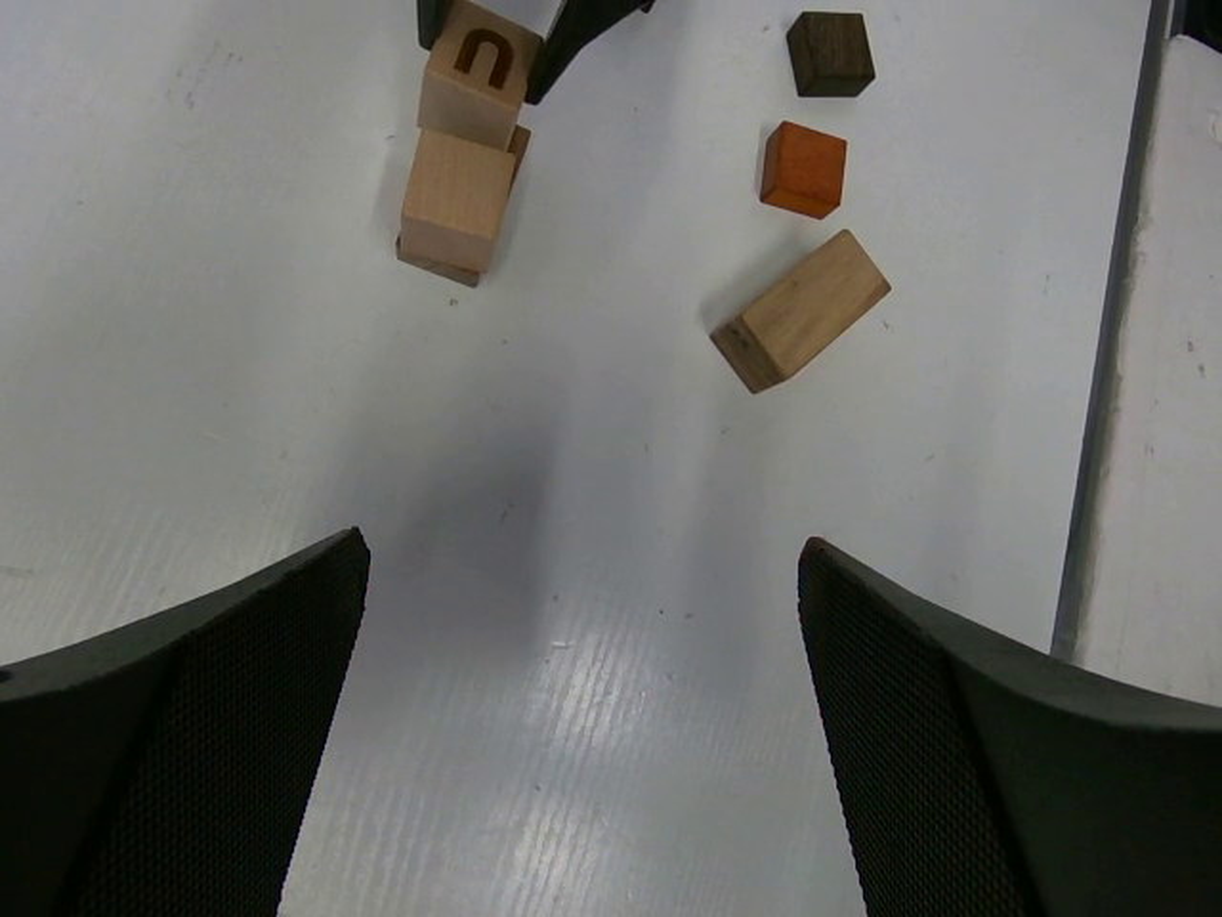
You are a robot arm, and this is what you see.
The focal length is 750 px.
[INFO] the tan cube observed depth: 22.7 cm
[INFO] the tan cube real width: 2.9 cm
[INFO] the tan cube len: 4.5 cm
